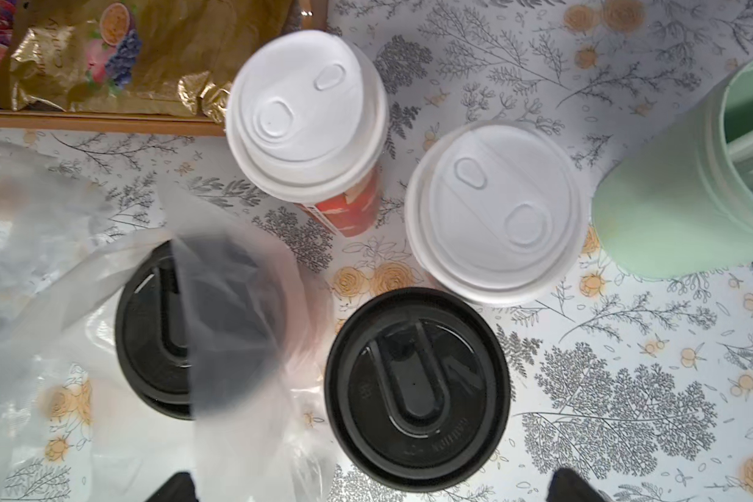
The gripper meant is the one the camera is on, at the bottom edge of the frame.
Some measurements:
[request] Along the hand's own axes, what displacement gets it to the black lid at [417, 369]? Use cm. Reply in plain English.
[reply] Go 2.1 centimeters to the right, 3.6 centimeters down and 8.3 centimeters forward.
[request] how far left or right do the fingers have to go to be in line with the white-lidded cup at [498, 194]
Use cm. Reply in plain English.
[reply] Best guess: 6.1 centimeters to the right.
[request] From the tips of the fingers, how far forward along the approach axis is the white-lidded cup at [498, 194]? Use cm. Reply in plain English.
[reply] Roughly 12.7 centimeters ahead of the tips.
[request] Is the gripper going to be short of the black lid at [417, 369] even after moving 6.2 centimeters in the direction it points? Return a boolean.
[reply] true
